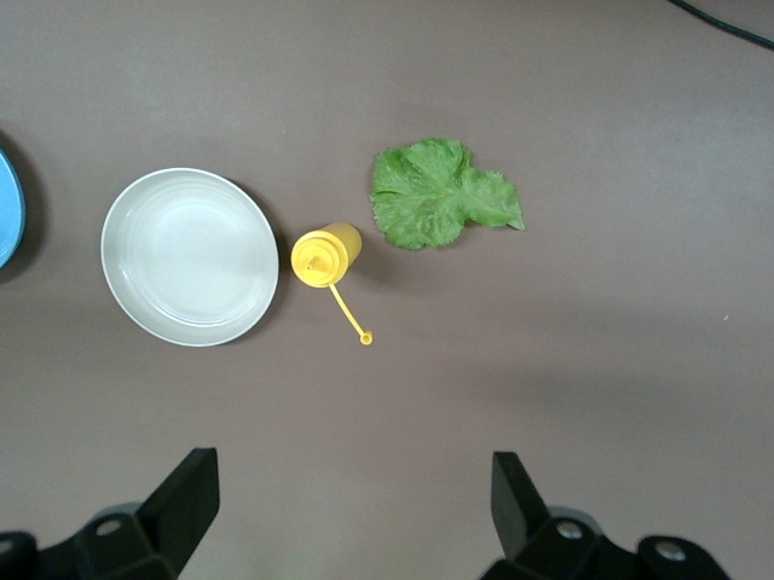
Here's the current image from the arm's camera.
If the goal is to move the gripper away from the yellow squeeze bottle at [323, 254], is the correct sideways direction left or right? Right.
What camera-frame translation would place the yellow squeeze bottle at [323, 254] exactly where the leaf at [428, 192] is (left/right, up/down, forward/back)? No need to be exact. Right 9cm, up 8cm, forward 12cm.
